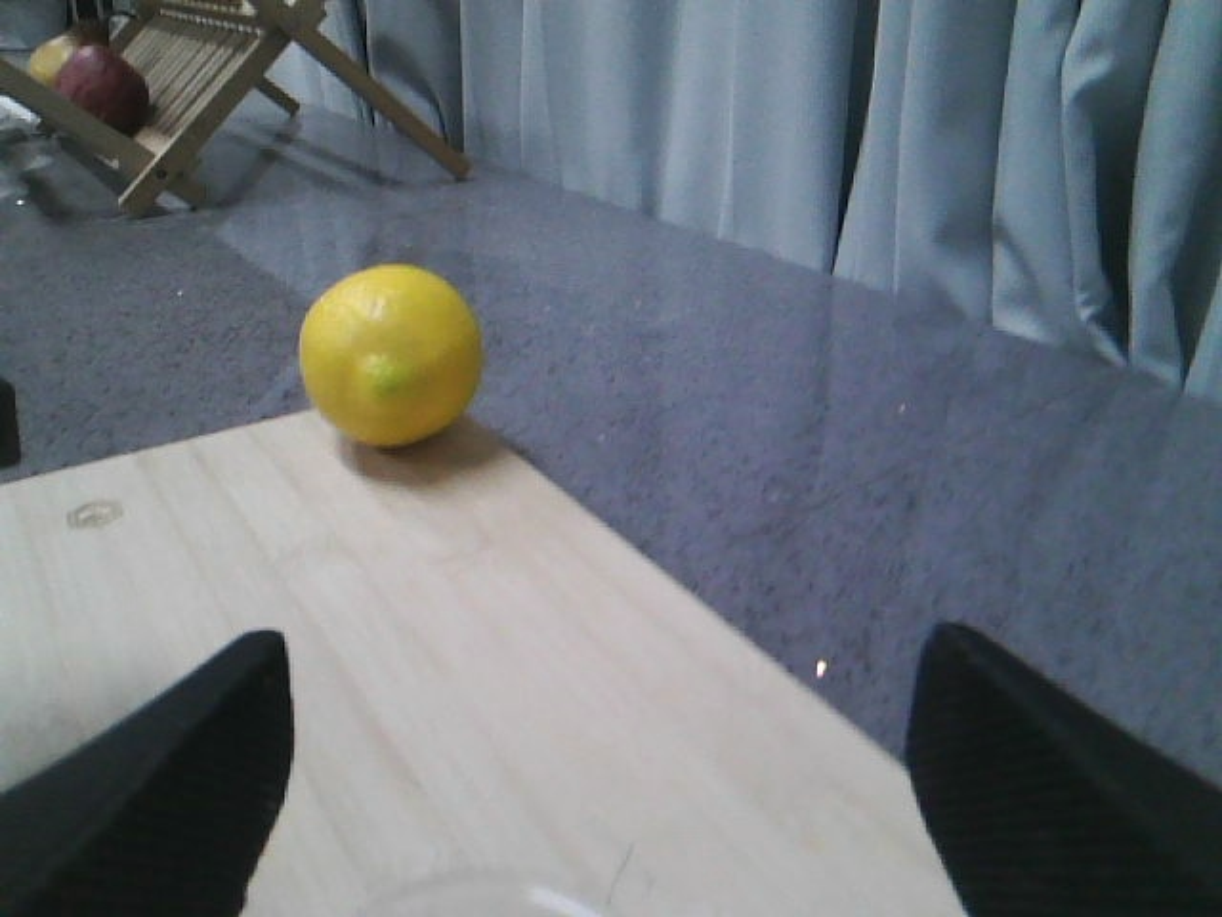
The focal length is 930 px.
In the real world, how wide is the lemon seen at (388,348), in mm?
62 mm
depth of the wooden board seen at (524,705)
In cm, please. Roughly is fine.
24 cm
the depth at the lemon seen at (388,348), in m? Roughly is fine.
0.31 m
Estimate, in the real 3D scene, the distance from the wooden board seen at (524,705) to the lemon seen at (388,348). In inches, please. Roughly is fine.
5 in
